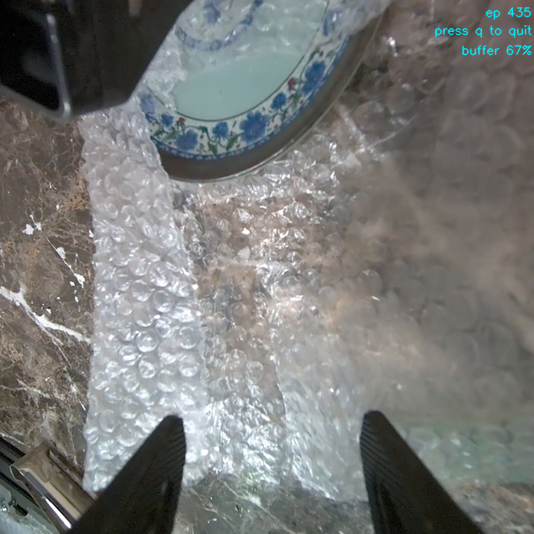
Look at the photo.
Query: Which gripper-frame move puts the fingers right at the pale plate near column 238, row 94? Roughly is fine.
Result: 2cm left; 8cm up; 8cm forward.
